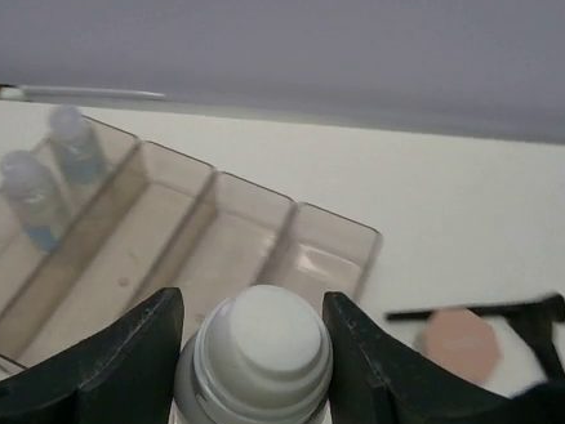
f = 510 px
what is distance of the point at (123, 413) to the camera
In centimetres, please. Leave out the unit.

8.8

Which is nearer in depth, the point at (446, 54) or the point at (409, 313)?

point at (409, 313)

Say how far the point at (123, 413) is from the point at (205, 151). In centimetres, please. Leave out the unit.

48.6

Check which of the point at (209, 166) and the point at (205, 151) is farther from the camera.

point at (205, 151)

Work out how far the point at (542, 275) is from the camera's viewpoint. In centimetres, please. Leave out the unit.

49.6

